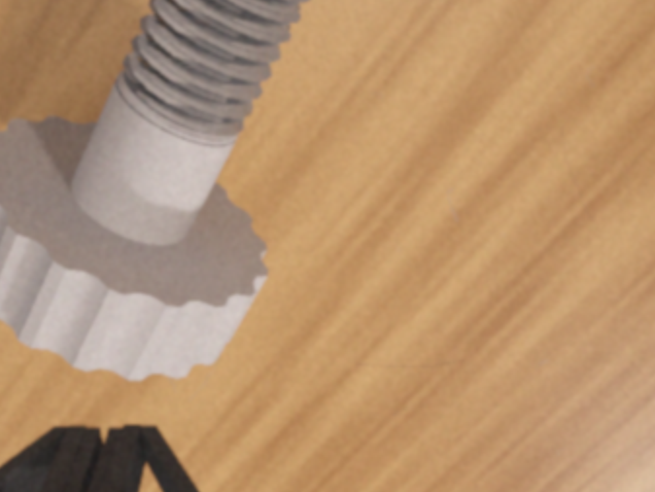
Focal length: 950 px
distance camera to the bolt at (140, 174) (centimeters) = 13.7
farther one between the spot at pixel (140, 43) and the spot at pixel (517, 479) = spot at pixel (517, 479)
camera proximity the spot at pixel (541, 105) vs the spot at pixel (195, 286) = spot at pixel (195, 286)
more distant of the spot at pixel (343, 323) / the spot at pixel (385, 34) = spot at pixel (343, 323)
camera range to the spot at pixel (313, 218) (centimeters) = 17.8
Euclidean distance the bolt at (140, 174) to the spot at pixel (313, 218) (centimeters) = 4.7
